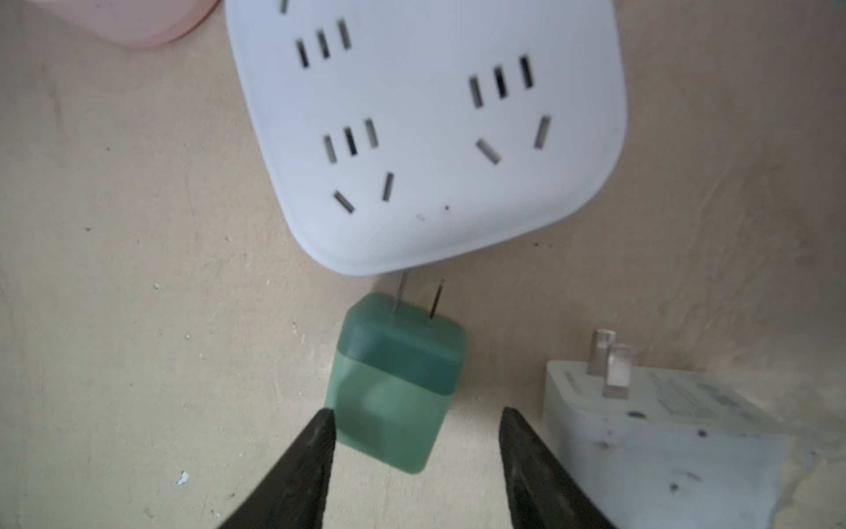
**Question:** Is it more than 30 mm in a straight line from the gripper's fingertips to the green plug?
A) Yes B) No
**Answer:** B)

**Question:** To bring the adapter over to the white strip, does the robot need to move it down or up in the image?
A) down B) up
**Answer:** B)

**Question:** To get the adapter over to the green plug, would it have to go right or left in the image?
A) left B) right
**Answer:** A)

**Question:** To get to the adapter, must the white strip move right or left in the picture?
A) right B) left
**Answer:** A)

